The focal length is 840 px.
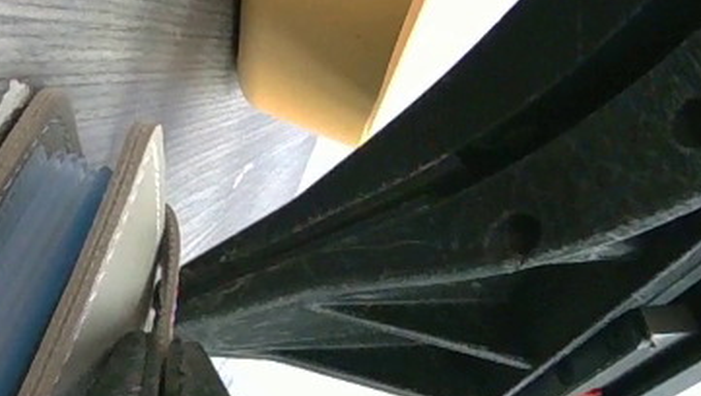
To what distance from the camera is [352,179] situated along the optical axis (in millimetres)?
171

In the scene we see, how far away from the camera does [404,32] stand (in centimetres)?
21.4

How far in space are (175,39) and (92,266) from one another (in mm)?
88

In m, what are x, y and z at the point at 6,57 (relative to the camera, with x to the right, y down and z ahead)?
(-0.046, -0.019, 0.108)

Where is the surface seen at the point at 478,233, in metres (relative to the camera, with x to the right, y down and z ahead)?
(0.021, 0.007, 0.154)

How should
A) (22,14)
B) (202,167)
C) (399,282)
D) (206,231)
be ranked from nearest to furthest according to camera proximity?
1. (22,14)
2. (399,282)
3. (202,167)
4. (206,231)

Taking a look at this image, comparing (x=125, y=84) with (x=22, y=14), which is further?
(x=125, y=84)

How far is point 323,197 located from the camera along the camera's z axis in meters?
0.172

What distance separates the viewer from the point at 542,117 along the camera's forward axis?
0.160 m

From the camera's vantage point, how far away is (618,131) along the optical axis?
14.2cm

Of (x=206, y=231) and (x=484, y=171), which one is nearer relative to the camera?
(x=484, y=171)

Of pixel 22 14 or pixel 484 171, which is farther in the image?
pixel 484 171

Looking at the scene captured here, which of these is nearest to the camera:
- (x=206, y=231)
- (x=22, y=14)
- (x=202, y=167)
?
(x=22, y=14)

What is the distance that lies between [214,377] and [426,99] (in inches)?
3.01

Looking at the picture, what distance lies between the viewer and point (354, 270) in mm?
162

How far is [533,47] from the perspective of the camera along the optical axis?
158 millimetres

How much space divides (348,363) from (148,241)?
0.078 m

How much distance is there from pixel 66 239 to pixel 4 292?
11 millimetres

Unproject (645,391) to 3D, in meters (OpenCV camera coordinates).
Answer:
(0.057, 0.039, 0.179)

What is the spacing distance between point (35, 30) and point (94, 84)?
0.100 feet

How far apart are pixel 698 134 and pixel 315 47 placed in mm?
102

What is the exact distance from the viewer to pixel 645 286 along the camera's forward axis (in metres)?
0.154

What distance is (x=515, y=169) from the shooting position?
6.04 inches
